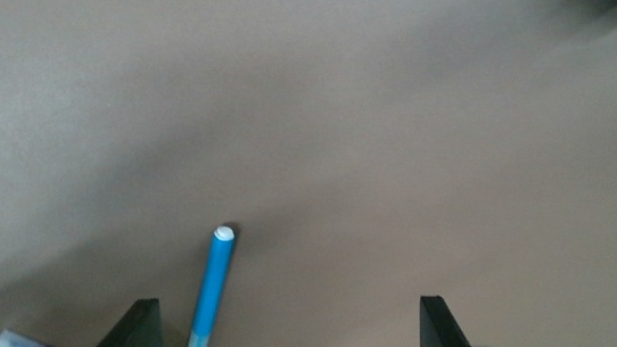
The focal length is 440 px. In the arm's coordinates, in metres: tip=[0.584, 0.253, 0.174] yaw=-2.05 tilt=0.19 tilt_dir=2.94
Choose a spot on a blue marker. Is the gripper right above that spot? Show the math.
Blue marker: pixel (222, 241)
Going straight down, the gripper lands at: (291, 156)
Error right in the image ≈ -0.054 m
Error up in the image ≈ -0.062 m
Image right, in the arm's axes = (cos(yaw), sin(yaw)) = (cos(-2.05), sin(-2.05)) = (-0.461, -0.887)
Image up, in the arm's axes = (-sin(yaw), cos(yaw)) = (0.887, -0.461)
Move = error right · image right + error up · image up = -0.054 · (-0.461, -0.887) + (-0.062) · (0.887, -0.461) = (-0.030, 0.076) m
Target = tip + move = (0.584, 0.253) + (-0.030, 0.076) = (0.554, 0.329) m
Length of the move = √((-0.030)² + 0.076²) = 0.082 m
Lined up (within 0.02 m)? 0.082 ≥ 0.02, so no
